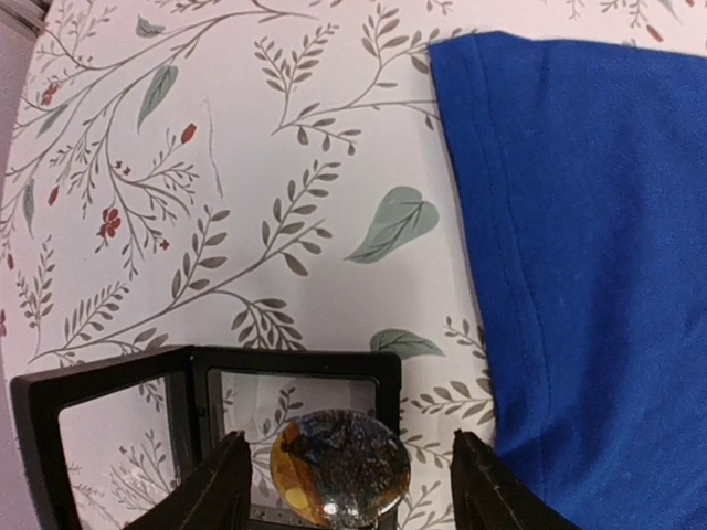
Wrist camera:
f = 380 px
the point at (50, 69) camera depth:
15.6 cm.
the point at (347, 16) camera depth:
12.9 cm.
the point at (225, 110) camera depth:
13.2 cm.
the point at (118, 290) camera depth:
13.3 cm.
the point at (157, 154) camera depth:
13.6 cm.
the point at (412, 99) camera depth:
12.2 cm.
